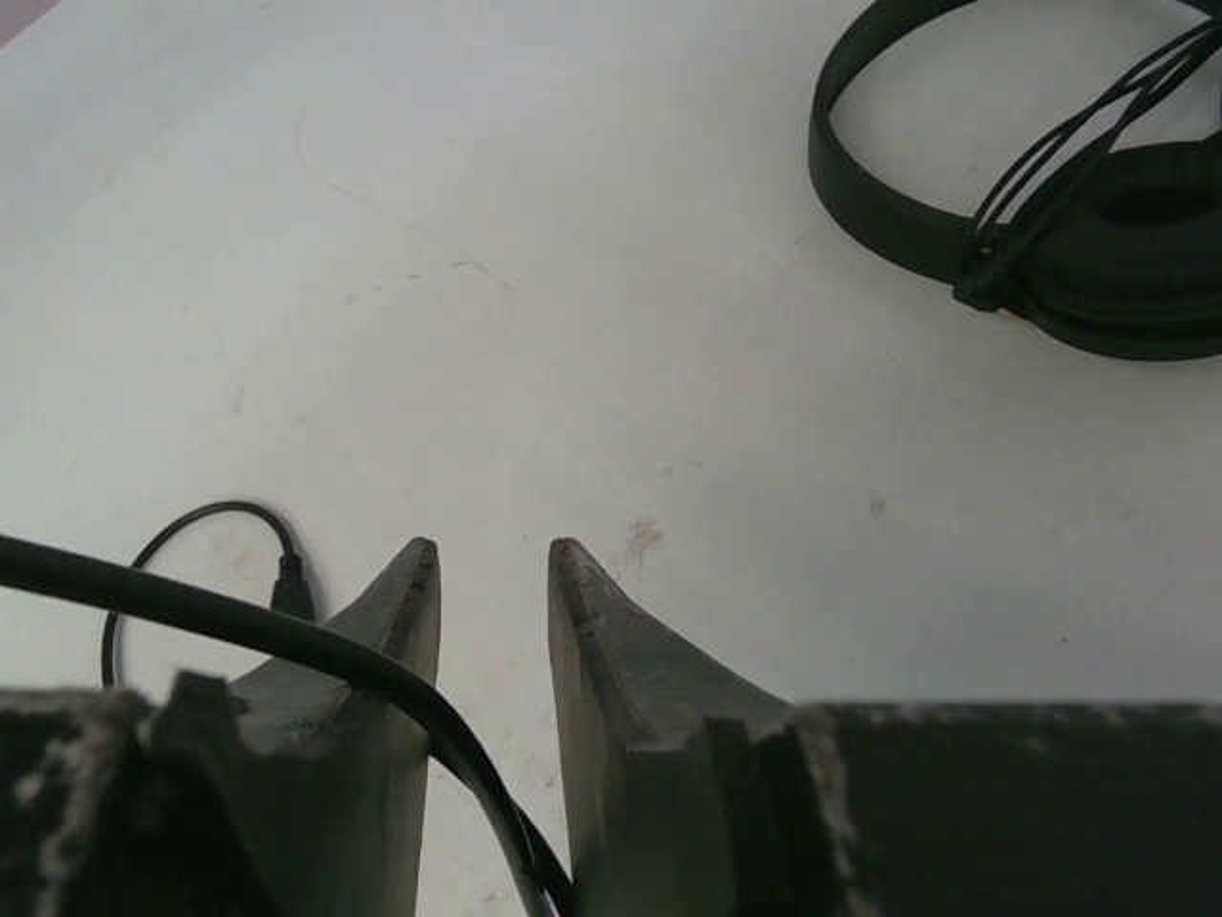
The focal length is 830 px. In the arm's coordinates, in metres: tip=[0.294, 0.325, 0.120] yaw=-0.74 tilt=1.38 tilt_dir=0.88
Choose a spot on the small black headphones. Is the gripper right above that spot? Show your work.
Small black headphones: at (1138, 258)
Where the gripper would land: (593, 692)
Offset right in the image ~ 0.160 m
Offset up in the image ~ 0.095 m
Image right, in the arm's axes = (cos(yaw), sin(yaw)) = (cos(-0.74), sin(-0.74)) = (0.738, -0.674)
Image up, in the arm's axes = (-sin(yaw), cos(yaw)) = (0.674, 0.738)
Move = offset right * image right + offset up * image up = 0.160 * (0.738, -0.674) + 0.095 * (0.674, 0.738) = (0.182, -0.038) m
Goal = tip + move = (0.294, 0.325) + (0.182, -0.038) = (0.476, 0.287) m
Distance to move = sqrt(0.182**2 + (-0.038)**2) = 0.186 m
Lined up (within 0.02 m)? 0.186 >= 0.02, so no
